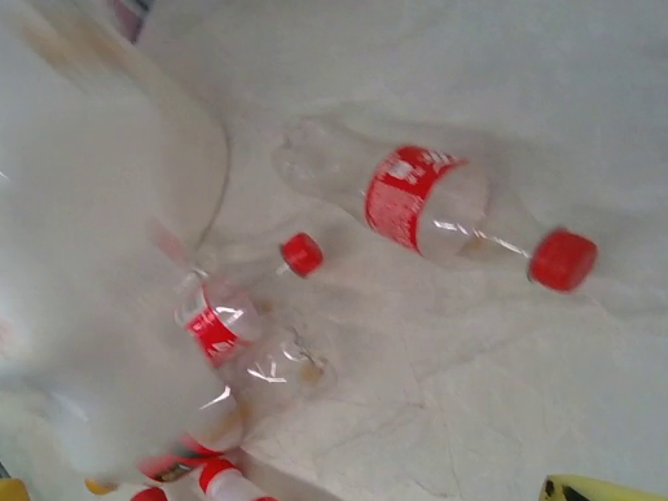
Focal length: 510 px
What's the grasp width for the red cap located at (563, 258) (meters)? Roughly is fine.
0.03 m

